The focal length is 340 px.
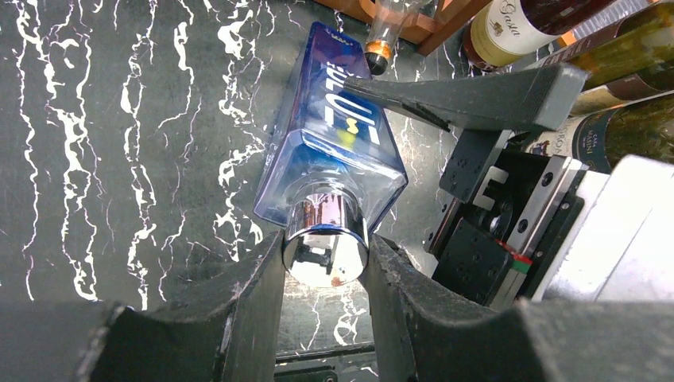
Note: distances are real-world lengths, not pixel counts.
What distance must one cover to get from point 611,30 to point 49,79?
0.53 metres

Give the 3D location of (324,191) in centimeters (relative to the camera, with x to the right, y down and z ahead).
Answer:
(-0.3, -0.1, 14.2)

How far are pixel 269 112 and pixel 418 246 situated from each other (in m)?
0.24

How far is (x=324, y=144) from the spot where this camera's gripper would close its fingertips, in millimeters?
39

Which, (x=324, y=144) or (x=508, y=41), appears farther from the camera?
(x=508, y=41)

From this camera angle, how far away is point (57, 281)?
0.34 meters

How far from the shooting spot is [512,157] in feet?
0.56

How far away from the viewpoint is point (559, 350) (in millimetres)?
31

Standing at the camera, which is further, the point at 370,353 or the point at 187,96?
the point at 370,353

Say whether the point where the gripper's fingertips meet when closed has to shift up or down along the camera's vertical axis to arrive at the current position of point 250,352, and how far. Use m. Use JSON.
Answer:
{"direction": "down", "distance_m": 0.018}

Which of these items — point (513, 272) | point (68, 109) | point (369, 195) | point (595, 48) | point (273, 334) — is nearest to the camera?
point (273, 334)

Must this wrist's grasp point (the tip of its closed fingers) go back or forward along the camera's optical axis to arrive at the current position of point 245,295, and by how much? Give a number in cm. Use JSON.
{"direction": "back", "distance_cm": 7.2}

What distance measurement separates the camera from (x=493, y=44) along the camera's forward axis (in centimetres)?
39.0

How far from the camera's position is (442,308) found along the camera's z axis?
0.222ft

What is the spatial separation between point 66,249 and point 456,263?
1.227ft

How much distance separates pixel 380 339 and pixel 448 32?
1.209 feet

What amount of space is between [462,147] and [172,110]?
30.4 cm

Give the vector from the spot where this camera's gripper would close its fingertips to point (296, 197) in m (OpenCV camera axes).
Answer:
(-0.013, -0.016, 0.001)

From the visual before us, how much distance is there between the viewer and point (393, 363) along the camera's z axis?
0.255ft

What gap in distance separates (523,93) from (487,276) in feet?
0.23

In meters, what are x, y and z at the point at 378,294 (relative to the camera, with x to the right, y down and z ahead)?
(0.014, 0.029, 0.101)

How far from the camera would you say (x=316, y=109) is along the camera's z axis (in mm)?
168

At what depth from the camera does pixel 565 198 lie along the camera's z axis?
12.8cm

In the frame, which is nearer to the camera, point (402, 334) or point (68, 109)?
point (402, 334)

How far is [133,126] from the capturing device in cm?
35.8

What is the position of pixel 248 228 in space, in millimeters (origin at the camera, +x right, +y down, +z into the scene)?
(-91, 38, 380)

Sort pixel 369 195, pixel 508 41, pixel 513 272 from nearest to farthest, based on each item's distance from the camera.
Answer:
pixel 513 272
pixel 369 195
pixel 508 41
